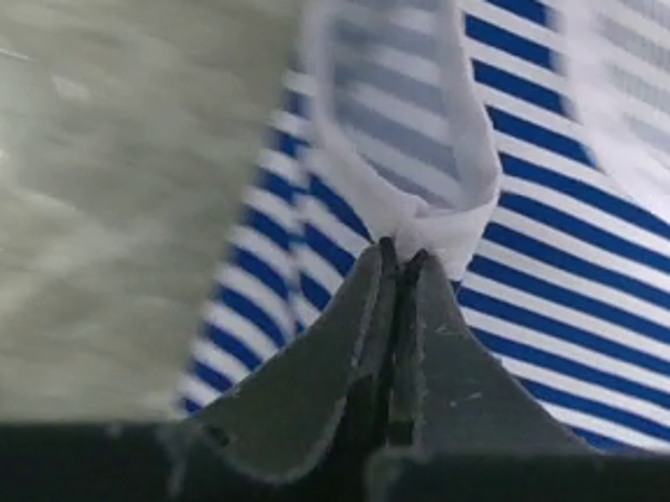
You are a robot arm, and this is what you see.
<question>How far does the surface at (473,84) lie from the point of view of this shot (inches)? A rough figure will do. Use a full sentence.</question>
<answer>The z-distance from the camera to the surface at (473,84) is 9in.</answer>
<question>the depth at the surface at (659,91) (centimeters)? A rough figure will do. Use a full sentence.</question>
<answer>Looking through the camera, the surface at (659,91) is about 23cm away.</answer>
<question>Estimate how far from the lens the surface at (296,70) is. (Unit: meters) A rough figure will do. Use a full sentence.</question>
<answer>Looking through the camera, the surface at (296,70) is about 0.21m away.</answer>
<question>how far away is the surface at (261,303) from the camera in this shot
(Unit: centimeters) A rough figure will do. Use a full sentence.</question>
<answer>The distance between the lens and the surface at (261,303) is 23cm.</answer>
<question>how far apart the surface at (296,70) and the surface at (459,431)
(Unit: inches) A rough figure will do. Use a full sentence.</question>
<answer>A string stretched from the surface at (296,70) to the surface at (459,431) would measure 6in.</answer>
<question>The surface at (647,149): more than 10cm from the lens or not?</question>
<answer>Yes</answer>
